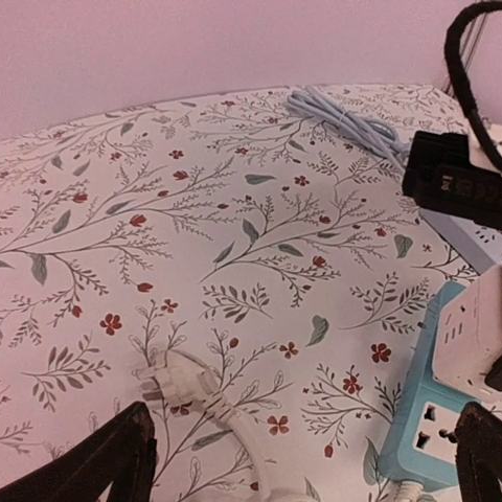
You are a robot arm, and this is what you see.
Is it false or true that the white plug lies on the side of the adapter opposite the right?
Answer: true
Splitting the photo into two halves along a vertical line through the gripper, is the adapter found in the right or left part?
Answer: right
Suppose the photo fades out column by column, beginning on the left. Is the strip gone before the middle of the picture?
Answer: no
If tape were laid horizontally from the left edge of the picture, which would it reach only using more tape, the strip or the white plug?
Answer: the strip
